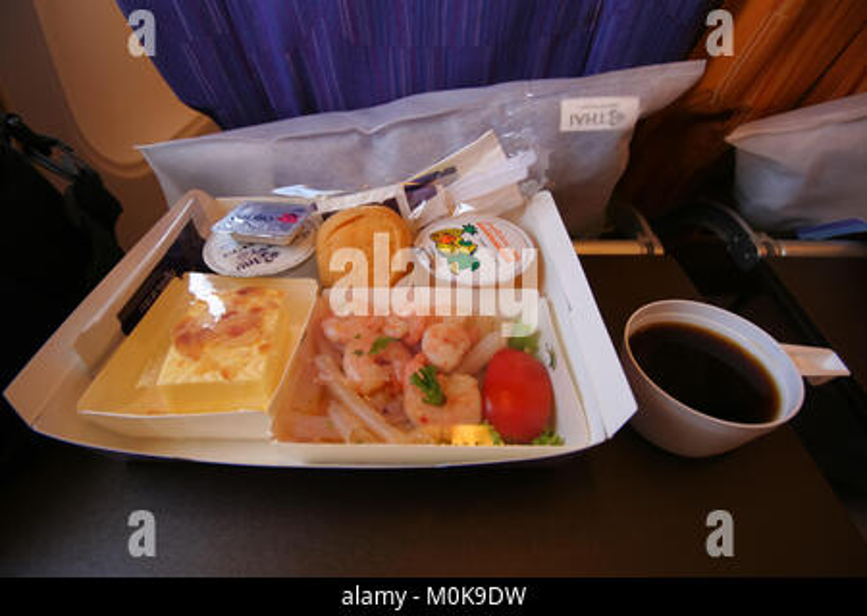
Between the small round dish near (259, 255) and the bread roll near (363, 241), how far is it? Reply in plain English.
It's about 6.9 cm.
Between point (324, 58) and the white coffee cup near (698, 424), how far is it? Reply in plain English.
It's about 33.9 cm.
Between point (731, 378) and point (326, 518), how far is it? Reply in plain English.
It's about 21.4 cm.
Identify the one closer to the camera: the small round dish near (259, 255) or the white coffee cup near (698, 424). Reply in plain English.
The closer one is the white coffee cup.
